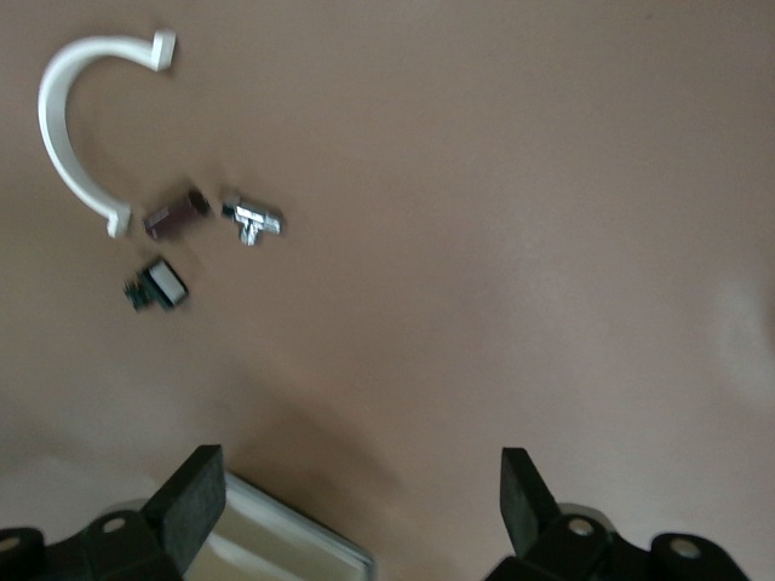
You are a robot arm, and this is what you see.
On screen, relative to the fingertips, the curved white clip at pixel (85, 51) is higher.
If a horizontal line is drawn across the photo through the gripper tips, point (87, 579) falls below it.
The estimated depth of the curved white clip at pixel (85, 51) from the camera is 15.7 inches.
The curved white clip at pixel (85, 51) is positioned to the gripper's left.
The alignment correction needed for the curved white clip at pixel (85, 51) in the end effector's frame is 10.0 inches to the left and 9.9 inches up.
